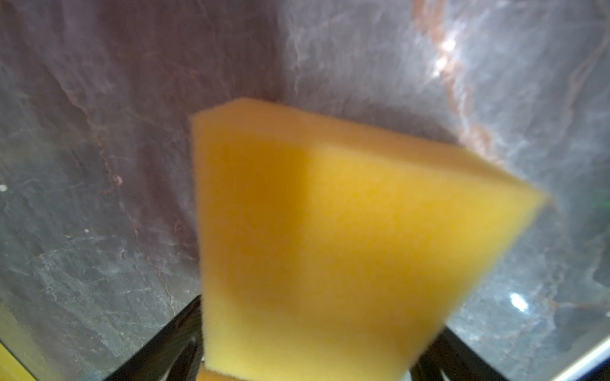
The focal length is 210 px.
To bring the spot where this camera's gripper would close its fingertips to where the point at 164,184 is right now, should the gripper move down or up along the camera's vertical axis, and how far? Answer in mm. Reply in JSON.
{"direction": "up", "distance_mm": 51}

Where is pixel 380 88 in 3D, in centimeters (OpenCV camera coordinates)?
(2.3, -2.6, 6.2)

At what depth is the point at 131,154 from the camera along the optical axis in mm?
83

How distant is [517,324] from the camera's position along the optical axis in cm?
9.5

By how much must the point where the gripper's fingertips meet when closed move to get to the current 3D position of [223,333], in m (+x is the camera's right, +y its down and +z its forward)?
(-0.025, -0.003, -0.022)

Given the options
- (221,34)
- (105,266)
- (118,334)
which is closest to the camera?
(221,34)

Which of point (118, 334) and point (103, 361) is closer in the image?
point (118, 334)

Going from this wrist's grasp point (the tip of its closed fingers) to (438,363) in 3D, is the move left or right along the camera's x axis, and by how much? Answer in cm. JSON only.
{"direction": "right", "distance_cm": 4.5}

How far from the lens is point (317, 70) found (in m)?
0.062

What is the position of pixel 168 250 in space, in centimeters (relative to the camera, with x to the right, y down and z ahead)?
(-6.4, 2.9, 10.3)

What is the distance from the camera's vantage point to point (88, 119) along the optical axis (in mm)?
78

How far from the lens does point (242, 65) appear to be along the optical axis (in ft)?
0.210

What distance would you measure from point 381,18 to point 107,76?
86 millimetres

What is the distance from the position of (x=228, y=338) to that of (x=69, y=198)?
0.094m

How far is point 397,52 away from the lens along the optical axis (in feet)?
0.189

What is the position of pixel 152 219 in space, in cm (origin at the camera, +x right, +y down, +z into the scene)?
(-6.6, 1.4, 9.6)

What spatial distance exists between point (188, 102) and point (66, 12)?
4.0 cm

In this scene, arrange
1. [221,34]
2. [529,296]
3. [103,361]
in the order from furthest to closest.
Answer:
[103,361] > [529,296] > [221,34]

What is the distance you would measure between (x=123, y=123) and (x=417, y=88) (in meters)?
0.098

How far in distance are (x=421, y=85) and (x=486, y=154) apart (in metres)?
0.030

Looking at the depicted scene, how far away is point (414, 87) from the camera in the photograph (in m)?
0.061

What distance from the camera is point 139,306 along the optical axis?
128mm

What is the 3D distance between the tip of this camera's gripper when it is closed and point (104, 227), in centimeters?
9.8

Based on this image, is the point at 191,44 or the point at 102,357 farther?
the point at 102,357

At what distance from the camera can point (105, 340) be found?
153 mm

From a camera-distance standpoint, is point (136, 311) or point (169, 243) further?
point (136, 311)
